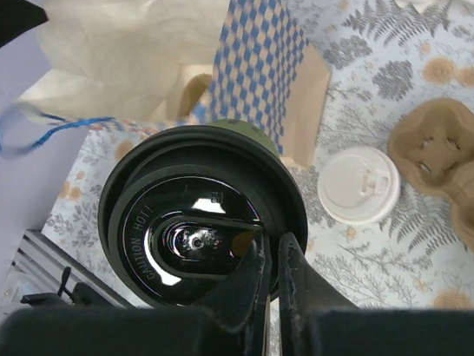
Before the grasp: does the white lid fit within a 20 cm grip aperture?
Yes

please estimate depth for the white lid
Roughly 41.0 cm

